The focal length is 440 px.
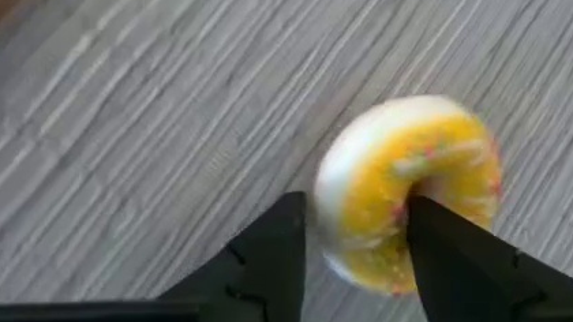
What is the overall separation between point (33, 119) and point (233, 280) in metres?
0.084

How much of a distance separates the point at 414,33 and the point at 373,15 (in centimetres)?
1.4

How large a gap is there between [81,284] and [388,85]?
103 mm

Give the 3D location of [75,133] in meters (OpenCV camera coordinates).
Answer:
(-0.056, -0.008, 0.121)

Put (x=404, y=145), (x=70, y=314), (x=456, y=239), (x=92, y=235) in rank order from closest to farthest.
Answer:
(x=70, y=314), (x=456, y=239), (x=404, y=145), (x=92, y=235)

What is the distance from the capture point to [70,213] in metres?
0.122

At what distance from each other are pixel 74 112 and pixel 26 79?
0.014 m

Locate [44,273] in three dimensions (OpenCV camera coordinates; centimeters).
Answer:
(-6.3, 2.9, 12.1)

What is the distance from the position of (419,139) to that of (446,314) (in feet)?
0.127

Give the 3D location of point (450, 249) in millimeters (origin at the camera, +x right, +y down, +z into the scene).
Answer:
(30, 16, 79)

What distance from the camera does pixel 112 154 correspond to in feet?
0.407

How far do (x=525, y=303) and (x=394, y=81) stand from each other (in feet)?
0.284

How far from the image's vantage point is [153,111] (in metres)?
0.126

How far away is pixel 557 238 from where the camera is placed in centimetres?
14.3

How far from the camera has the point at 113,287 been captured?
0.410 feet

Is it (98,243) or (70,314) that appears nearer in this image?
(70,314)

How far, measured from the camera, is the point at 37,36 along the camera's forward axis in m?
0.118

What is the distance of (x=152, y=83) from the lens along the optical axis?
0.412 feet

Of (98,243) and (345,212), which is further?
(98,243)

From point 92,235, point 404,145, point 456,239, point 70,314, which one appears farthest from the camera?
point 92,235

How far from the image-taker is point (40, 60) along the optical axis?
0.388 ft

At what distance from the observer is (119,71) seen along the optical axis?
0.123 metres

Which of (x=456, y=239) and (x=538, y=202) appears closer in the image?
(x=456, y=239)
